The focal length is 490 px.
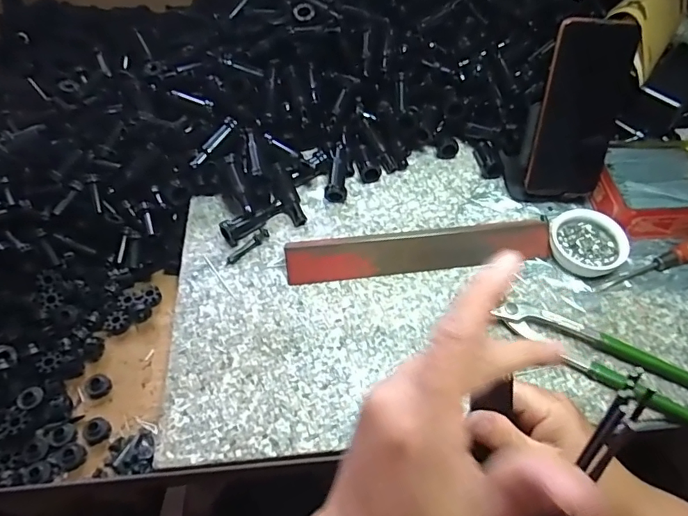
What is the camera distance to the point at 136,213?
0.498 m

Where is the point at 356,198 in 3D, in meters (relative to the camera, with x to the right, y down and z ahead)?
(0.015, -0.065, 0.529)

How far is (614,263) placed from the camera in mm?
454

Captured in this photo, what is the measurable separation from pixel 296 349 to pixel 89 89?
13.99 inches

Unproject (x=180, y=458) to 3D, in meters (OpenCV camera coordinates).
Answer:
(-0.123, 0.152, 0.378)

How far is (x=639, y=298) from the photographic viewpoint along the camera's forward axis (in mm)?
456

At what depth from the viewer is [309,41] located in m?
0.558

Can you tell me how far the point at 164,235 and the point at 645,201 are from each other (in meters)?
0.490

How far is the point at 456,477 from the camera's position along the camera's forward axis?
16.5cm

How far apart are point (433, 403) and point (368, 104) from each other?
466mm

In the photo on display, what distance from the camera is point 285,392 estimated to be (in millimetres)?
407

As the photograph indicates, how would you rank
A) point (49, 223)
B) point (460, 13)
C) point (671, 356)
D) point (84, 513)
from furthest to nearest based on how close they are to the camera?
point (84, 513), point (460, 13), point (49, 223), point (671, 356)

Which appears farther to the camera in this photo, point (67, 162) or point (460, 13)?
point (460, 13)

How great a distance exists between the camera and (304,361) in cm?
42.1

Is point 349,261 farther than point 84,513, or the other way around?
point 84,513

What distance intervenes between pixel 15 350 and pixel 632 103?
0.674 m

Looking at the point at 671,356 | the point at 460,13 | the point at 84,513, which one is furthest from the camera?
the point at 84,513

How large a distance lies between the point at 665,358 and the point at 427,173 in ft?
0.993

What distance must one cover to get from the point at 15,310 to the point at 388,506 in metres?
0.400

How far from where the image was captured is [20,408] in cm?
40.7

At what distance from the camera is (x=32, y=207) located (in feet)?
1.536

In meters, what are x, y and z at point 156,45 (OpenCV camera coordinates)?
(-0.224, -0.256, 0.601)

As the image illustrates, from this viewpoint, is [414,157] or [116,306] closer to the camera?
[116,306]
